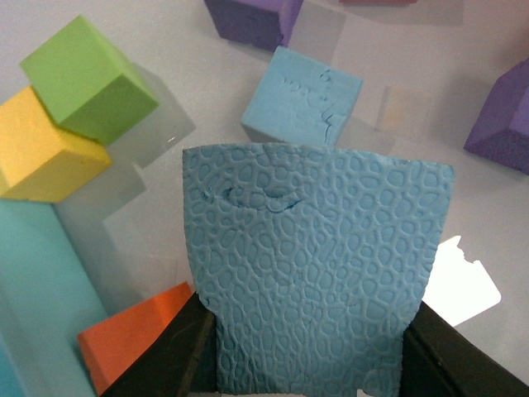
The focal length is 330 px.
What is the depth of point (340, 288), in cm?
7.4
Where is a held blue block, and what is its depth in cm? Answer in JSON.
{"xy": [319, 264], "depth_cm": 7.4}
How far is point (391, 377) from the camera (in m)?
0.078
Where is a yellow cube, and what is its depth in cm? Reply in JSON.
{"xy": [45, 150], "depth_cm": 23.4}
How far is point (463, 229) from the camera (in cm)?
25.0
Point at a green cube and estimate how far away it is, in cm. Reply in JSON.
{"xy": [86, 78], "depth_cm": 23.3}
